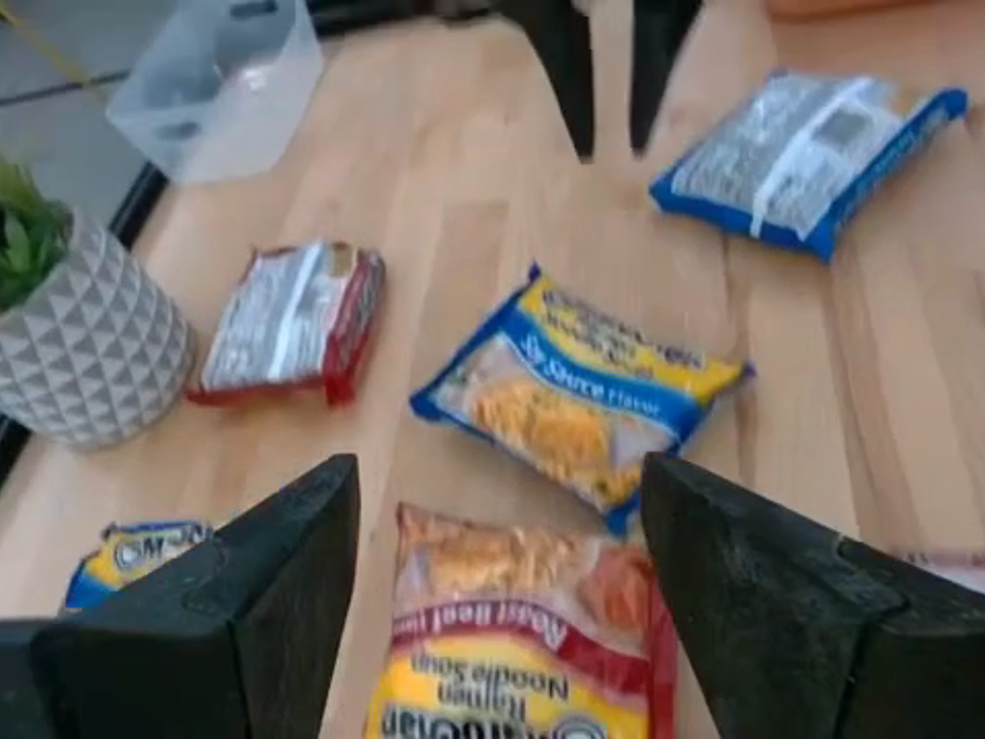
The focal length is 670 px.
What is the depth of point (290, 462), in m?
0.409
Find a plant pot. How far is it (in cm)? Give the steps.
Location: (76, 362)
Opposite edges: (14, 418), (151, 279)
Size in the image = √((151 - 14)² + (418 - 279)²) = 195 px
True size ≈ 12.2 cm
Depth = focal length × true size / size in the image = 670 × 12.2 / 195 = 41.9 cm
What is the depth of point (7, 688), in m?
0.036
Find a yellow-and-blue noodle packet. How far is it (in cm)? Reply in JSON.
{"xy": [581, 397], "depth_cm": 32.6}
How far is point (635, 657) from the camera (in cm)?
26.0
